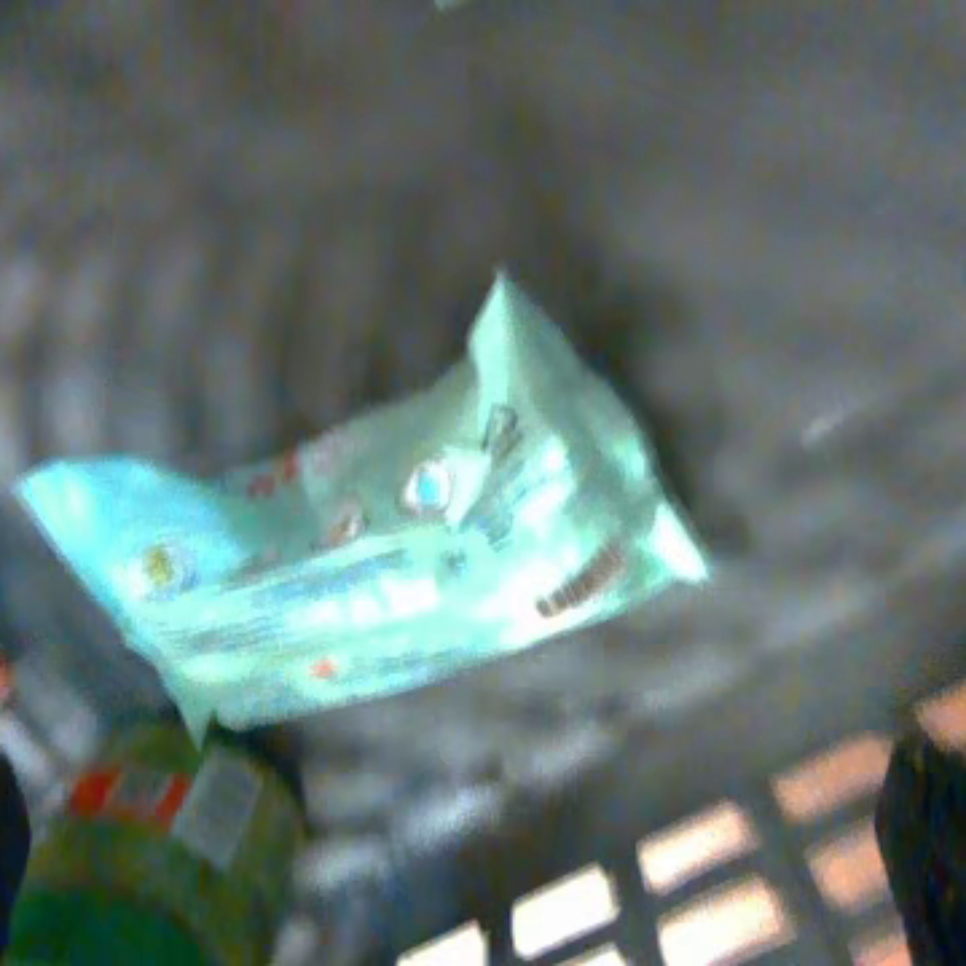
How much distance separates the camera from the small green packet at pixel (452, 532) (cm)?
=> 17.5 cm
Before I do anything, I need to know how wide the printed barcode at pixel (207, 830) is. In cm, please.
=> 1.5 cm
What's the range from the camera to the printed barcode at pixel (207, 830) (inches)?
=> 7.4 in
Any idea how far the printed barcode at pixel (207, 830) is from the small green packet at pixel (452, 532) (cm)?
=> 8.5 cm
